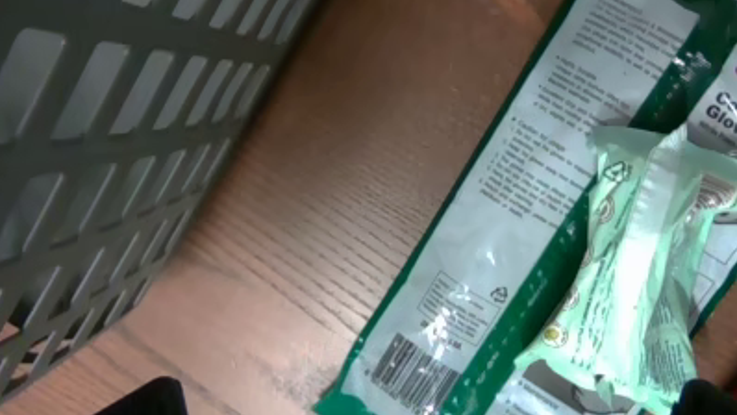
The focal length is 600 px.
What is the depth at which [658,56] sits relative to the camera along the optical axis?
0.250 m

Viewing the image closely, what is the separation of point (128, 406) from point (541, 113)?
222mm

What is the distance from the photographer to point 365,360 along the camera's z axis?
304 millimetres

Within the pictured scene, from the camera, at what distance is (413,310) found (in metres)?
0.292

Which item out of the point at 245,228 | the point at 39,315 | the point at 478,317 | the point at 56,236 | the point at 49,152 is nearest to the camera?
the point at 49,152

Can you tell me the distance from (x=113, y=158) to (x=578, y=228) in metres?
0.190

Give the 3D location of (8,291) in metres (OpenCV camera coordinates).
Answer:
(-0.095, 0.022, 0.168)

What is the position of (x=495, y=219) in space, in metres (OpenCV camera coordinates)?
(0.059, 0.006, 0.276)

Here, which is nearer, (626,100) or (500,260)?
(626,100)

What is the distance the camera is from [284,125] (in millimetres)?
310

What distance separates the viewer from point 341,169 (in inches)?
12.04

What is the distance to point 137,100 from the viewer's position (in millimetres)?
169

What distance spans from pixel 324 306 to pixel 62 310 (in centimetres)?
13.4

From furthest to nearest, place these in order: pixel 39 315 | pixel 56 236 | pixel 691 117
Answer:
pixel 691 117 > pixel 39 315 > pixel 56 236

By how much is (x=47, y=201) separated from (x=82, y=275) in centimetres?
5.8

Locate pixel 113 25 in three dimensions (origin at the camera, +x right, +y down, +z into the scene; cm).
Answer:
(-5.6, -4.0, 13.7)

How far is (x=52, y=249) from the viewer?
178mm

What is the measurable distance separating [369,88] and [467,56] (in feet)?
0.165

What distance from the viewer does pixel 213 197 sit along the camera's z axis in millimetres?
324

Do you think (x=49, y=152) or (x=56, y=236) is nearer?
(x=49, y=152)

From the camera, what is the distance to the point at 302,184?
1.022ft

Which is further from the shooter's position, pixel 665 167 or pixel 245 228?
pixel 245 228

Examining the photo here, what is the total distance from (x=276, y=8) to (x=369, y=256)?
134 mm
